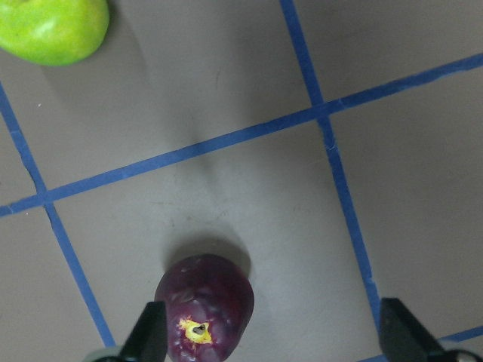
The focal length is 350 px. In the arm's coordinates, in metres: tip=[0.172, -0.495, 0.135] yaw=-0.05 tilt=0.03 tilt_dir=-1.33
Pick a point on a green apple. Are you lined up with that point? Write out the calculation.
Green apple: pixel (44, 32)
Where the gripper would land: (257, 227)
Gap right in the image ~ -0.131 m
Gap up in the image ~ 0.143 m
Image right, in the arm's axes = (cos(yaw), sin(yaw)) = (cos(-0.05), sin(-0.05)) = (0.999, -0.050)
Image up, in the arm's axes = (-sin(yaw), cos(yaw)) = (0.050, 0.999)
Move = gap right * image right + gap up * image up = -0.131 * (0.999, -0.050) + 0.143 * (0.050, 0.999) = (-0.124, 0.149) m
Target = tip + move = (0.172, -0.495) + (-0.124, 0.149) = (0.048, -0.346) m
Length of the move = sqrt((-0.124)**2 + 0.149**2) = 0.194 m
Lined up (within 0.02 m)? 0.194 >= 0.02, so no
